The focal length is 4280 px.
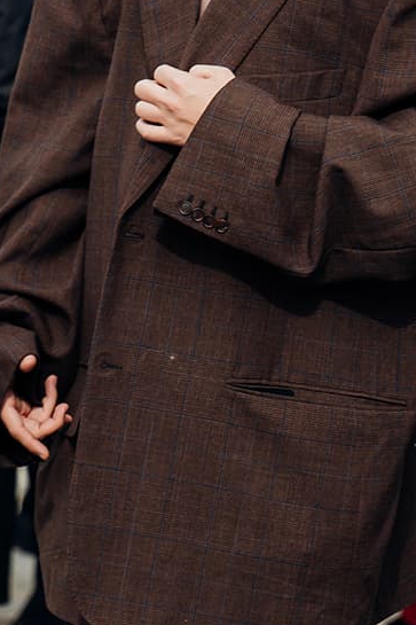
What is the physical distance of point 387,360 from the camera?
640 centimetres

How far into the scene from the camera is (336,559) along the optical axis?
633 cm

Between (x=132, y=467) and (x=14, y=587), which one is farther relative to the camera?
(x=14, y=587)

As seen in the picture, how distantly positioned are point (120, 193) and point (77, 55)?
38 centimetres

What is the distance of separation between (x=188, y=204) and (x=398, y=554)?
0.81m

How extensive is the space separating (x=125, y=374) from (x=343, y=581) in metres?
0.45

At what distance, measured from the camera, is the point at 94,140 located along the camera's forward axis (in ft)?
21.8

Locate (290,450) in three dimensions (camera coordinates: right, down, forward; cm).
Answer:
(12, 20, 630)

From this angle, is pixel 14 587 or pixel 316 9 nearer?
pixel 316 9

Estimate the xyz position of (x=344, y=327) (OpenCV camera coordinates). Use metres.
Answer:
(0.20, 0.02, 6.36)

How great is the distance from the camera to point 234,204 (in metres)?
6.11

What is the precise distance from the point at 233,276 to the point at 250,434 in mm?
233

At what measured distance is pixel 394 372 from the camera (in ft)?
21.0

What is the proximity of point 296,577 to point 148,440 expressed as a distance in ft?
0.99

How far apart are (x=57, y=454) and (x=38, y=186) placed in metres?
0.42

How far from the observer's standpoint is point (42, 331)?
6.63 meters

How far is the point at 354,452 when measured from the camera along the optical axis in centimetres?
632

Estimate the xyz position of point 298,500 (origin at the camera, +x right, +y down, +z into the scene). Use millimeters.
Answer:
(133, 276, 6294)

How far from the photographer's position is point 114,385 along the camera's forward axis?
6.38 metres

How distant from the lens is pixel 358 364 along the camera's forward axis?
637cm

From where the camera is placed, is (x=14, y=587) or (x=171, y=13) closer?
(x=171, y=13)
